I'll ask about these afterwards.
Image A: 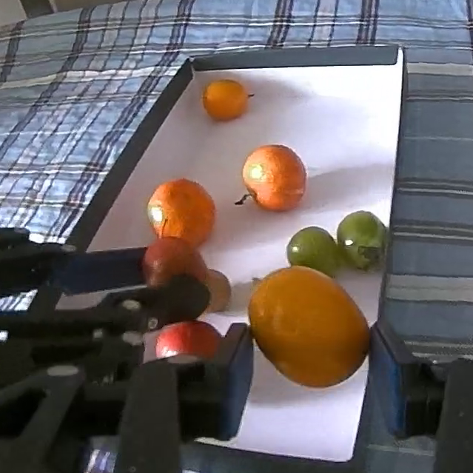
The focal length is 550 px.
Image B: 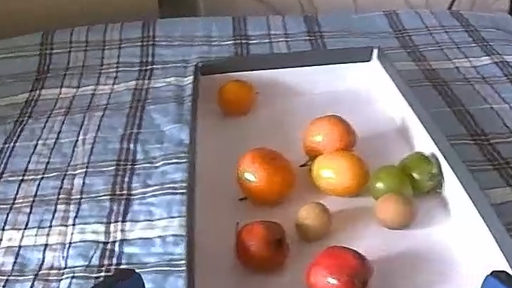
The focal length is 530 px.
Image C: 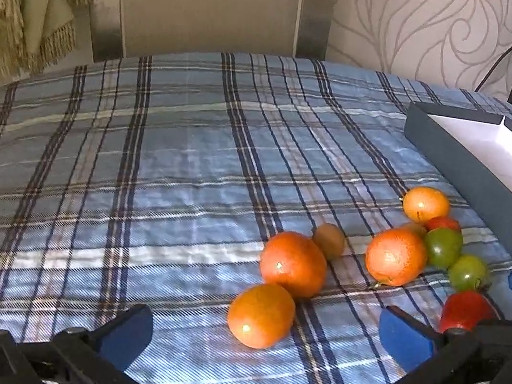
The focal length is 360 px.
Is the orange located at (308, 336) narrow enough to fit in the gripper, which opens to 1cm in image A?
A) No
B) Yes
A
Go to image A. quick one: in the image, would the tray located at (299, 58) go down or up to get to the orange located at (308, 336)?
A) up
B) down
B
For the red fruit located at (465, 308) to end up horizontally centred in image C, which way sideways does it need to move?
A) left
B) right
A
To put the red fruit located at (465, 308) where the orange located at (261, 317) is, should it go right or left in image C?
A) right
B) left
B
